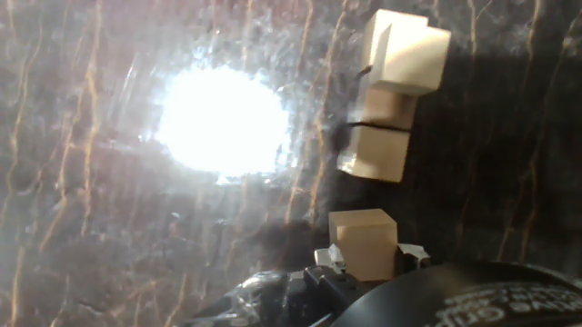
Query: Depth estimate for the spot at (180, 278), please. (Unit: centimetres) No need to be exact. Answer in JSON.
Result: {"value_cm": 27}
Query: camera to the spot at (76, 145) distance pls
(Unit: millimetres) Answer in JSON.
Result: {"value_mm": 264}
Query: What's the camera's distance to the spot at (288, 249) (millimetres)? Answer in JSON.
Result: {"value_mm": 276}
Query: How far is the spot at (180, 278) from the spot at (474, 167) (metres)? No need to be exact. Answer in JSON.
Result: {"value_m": 0.21}
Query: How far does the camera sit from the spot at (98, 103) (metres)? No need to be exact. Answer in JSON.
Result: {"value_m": 0.26}
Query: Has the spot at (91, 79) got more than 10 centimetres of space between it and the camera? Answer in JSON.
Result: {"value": true}
